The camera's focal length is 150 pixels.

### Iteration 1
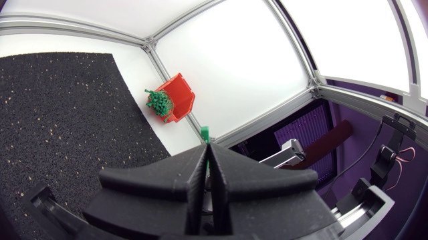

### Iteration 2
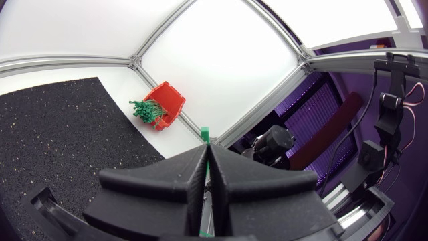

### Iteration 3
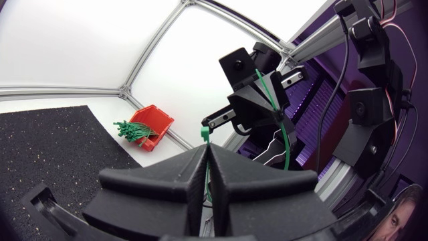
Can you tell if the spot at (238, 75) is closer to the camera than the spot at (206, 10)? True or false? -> true
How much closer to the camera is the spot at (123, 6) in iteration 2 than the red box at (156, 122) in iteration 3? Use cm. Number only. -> 30.8
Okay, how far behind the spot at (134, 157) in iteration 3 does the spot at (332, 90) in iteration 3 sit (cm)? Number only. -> 160.5
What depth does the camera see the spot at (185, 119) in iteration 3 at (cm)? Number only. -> 85.1
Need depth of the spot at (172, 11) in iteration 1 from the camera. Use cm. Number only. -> 63.4
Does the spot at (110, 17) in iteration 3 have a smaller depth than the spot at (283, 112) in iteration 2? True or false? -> true
